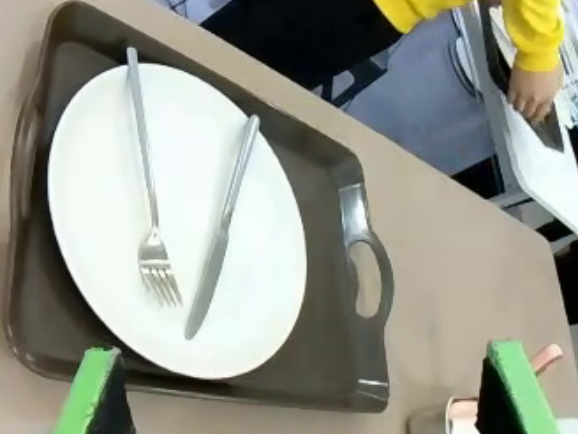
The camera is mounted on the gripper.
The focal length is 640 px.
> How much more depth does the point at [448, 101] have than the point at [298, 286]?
2675 mm.
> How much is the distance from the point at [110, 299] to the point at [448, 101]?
3049 mm.
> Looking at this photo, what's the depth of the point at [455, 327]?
813 mm.
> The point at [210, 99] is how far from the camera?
547 mm.
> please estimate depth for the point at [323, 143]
667 mm.
